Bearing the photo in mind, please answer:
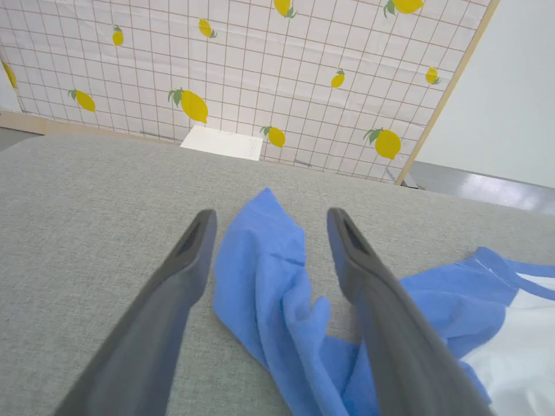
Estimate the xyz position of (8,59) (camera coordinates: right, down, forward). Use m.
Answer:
(-0.790, -0.438, 0.730)

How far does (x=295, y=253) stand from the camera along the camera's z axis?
225mm

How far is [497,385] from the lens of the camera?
196 millimetres

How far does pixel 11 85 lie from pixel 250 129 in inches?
30.05

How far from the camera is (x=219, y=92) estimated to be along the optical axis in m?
0.79

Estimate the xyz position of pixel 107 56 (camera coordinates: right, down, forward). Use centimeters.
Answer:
(-47.2, -42.2, 72.6)

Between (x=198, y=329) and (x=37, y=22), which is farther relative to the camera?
(x=37, y=22)

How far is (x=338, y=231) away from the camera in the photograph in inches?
3.69

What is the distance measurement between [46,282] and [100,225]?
6.2 centimetres

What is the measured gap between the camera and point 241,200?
0.29 meters

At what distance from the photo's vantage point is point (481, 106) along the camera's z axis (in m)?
0.96

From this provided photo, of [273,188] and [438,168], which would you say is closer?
[273,188]

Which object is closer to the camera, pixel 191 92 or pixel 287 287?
pixel 287 287

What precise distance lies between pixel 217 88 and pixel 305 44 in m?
0.27

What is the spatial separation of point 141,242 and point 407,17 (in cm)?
76.9

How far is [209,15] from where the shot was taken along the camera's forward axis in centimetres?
66.0

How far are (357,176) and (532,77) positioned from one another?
63.5 cm

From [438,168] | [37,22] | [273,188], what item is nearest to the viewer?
[273,188]

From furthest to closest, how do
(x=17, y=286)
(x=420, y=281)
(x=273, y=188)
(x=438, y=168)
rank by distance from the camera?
(x=438, y=168) > (x=273, y=188) > (x=420, y=281) > (x=17, y=286)

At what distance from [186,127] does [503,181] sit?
4.061ft

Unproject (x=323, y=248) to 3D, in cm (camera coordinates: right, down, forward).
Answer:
(4.1, 3.6, 25.9)

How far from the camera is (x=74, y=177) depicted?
280 millimetres

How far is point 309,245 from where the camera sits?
0.850 ft
